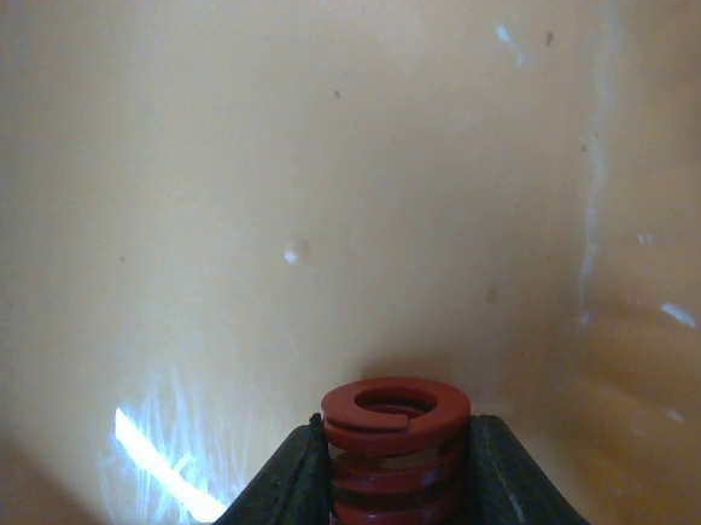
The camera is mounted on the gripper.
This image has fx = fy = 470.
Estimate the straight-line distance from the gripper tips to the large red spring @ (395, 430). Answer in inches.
The gap is 0.7in.
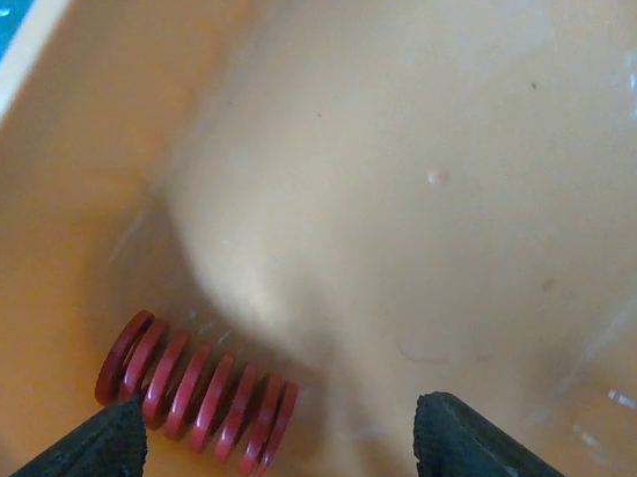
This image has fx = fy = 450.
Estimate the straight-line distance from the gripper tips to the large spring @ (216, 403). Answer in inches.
The gap is 1.4in.
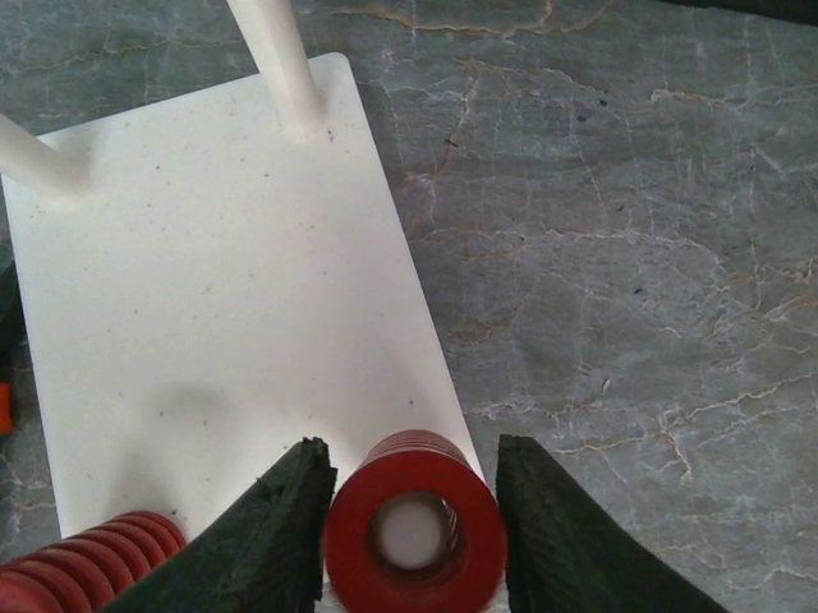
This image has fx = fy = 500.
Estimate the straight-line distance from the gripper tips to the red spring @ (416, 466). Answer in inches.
The gap is 0.7in.
